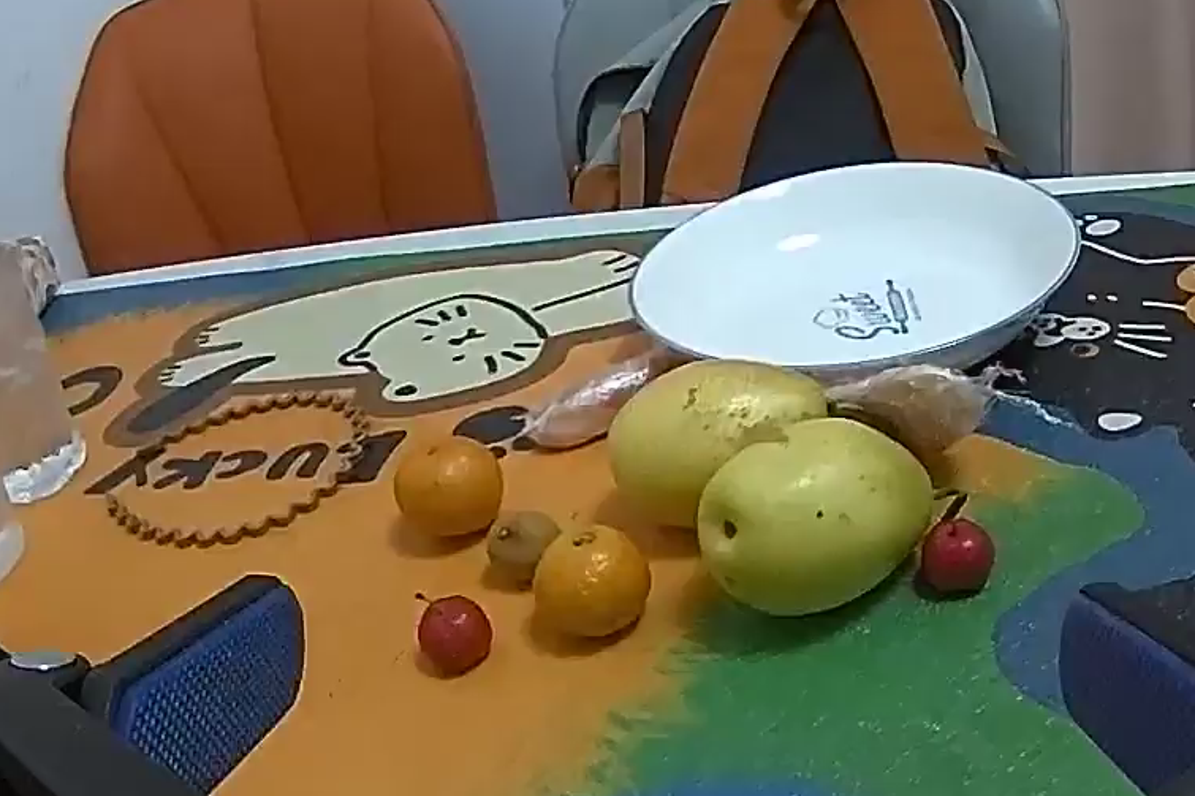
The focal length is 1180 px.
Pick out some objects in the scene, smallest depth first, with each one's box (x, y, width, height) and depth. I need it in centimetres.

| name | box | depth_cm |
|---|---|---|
| green pear | [698, 418, 237, 198] | 35.6 |
| red cherry | [916, 514, 80, 83] | 37.5 |
| orange tangerine | [532, 525, 119, 114] | 38.7 |
| red cherry | [416, 595, 76, 81] | 39.3 |
| green pear | [608, 361, 220, 168] | 41.4 |
| orange tangerine | [393, 435, 110, 103] | 45.1 |
| white plate | [632, 163, 447, 214] | 58.7 |

